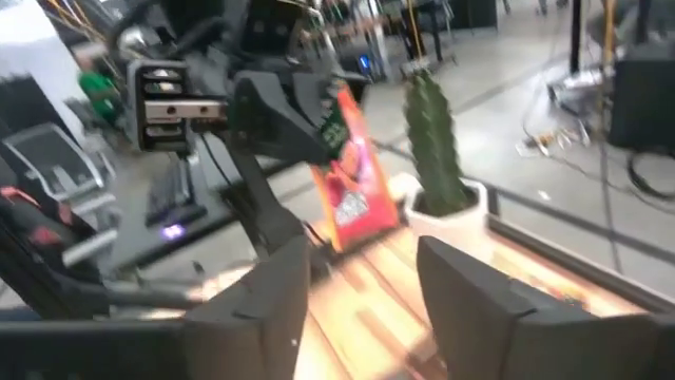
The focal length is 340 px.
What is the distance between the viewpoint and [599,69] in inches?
114.14

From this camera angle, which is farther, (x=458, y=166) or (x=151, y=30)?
(x=458, y=166)

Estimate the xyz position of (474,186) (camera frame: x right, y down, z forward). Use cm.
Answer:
(24.7, -1.0, 60.5)

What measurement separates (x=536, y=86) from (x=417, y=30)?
6.693 feet

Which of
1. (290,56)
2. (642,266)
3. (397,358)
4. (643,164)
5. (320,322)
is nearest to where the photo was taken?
(290,56)

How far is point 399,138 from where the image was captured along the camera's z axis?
10.861 feet

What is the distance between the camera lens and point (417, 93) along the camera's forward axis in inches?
18.93

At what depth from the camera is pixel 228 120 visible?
0.24 meters

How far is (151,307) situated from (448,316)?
2.070 ft

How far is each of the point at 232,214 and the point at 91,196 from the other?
2.97 meters

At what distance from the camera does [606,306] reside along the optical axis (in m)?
0.49

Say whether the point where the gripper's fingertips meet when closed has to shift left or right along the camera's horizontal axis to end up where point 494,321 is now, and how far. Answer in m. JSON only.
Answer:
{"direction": "right", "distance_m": 0.021}

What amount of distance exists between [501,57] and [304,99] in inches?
198.62

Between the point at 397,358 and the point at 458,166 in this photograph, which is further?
the point at 458,166

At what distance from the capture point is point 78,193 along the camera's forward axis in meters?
3.10

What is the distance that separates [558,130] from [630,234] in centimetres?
121.9

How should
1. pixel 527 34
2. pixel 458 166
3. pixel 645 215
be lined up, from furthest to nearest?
pixel 527 34
pixel 645 215
pixel 458 166

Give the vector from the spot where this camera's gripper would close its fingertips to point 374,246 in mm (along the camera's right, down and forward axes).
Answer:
(78, 102, 649)

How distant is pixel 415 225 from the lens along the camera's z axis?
595 mm

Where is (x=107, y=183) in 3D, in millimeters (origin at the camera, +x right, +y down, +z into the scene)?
(-2232, -89, 3326)

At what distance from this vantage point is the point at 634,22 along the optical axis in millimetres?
2347

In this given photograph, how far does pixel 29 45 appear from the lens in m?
3.69

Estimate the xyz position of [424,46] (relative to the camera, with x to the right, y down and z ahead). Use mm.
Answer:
(1295, -2094, 4913)

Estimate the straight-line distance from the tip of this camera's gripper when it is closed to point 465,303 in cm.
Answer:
3.8

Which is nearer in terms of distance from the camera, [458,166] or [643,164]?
[458,166]

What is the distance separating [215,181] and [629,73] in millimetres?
2247

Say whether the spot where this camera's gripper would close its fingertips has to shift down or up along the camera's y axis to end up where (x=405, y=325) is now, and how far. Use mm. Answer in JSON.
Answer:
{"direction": "down", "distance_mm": 203}
